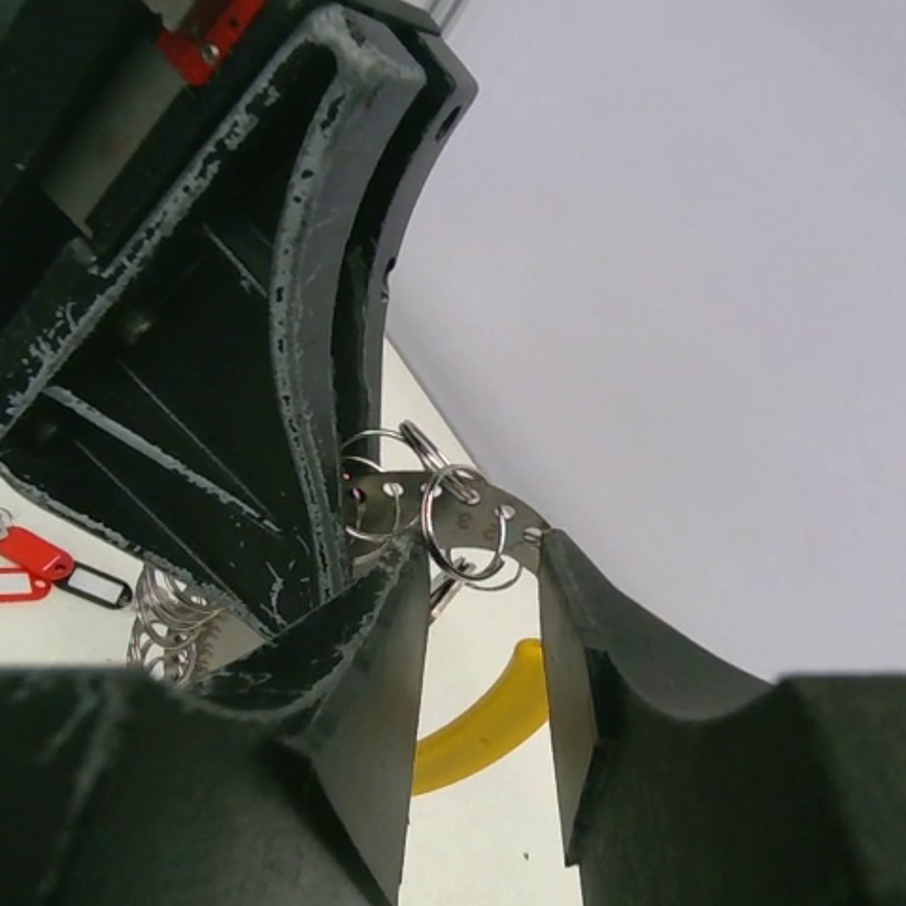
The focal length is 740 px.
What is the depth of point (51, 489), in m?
0.134
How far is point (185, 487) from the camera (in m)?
0.140
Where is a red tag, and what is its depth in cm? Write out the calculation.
Location: (25, 548)
Opposite edges: (5, 538), (69, 574)
Size in the image = sqrt((69 - 5)^2 + (574 - 538)^2) = 73 px
Actual size ≈ 4.2 cm
Depth = focal length * actual size / size in the image = 740 * 4.2 / 73 = 42.6 cm
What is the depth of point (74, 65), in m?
0.093
